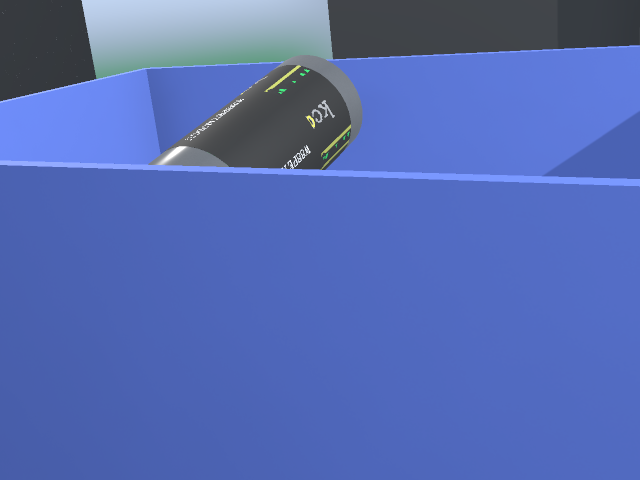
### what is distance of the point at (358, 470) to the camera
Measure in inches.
9.5

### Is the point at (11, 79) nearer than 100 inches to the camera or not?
Yes.

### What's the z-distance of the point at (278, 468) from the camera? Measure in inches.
10.2

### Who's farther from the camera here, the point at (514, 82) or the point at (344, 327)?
point at (514, 82)

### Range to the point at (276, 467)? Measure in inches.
10.2

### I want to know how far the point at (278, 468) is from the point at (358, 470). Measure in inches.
1.2

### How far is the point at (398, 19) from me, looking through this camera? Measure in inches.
26.2

